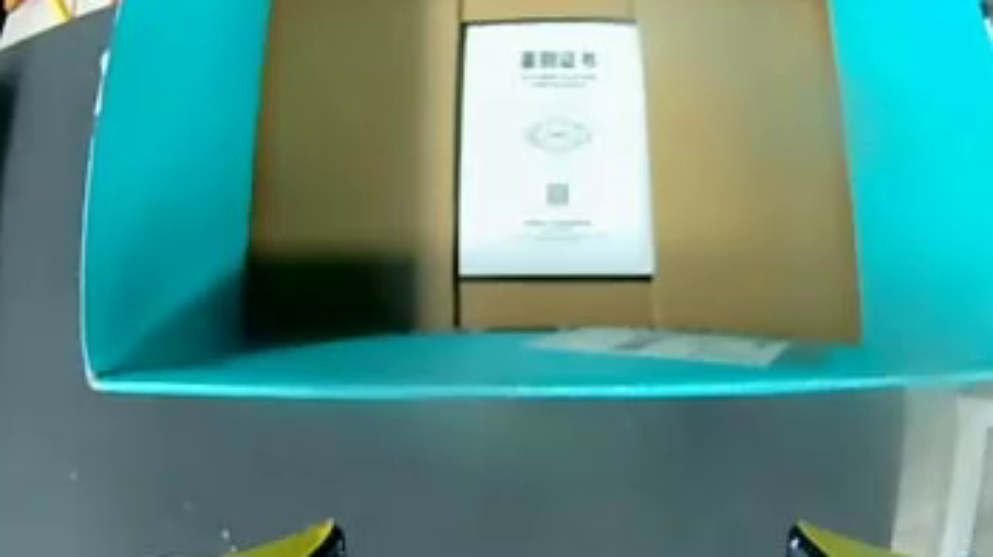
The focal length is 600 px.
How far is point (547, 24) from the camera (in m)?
0.344
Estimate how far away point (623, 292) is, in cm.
34.9
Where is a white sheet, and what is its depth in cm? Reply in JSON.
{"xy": [555, 154], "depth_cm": 34.7}
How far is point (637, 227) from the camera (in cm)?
34.8
